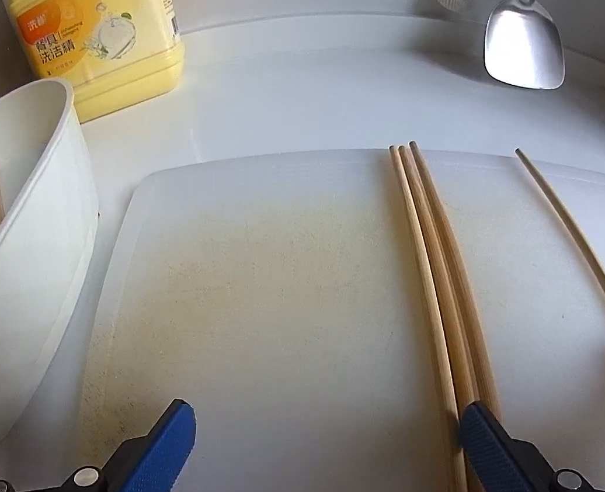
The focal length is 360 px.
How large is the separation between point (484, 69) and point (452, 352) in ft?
1.07

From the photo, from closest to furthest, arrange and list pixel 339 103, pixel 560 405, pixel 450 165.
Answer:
pixel 560 405, pixel 450 165, pixel 339 103

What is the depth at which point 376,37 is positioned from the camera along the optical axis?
326mm

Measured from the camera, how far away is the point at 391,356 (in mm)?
128

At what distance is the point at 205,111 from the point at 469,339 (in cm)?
24.5

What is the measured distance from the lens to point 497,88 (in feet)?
0.93

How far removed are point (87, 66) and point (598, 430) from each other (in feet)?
1.37

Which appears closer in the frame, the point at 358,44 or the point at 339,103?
the point at 339,103

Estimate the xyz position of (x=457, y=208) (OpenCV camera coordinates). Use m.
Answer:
(0.078, -0.021, 0.171)

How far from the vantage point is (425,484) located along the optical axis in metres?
0.10

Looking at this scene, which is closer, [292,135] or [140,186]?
[140,186]

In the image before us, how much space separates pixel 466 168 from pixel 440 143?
40mm

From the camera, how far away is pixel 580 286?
0.14 m

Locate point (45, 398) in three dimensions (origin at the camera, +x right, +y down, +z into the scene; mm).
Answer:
(-130, 68, 133)

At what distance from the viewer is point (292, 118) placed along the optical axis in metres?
0.25

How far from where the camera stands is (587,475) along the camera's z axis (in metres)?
0.09

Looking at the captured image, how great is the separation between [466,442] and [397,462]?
0.084 ft

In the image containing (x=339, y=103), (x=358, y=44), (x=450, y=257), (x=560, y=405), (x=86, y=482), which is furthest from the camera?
(x=358, y=44)

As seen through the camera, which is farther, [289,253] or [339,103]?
[339,103]

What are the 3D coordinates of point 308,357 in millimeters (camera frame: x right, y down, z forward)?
(2, 42, 131)

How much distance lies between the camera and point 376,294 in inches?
5.70

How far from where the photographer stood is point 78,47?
0.23 meters

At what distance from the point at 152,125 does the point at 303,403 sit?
0.25 m
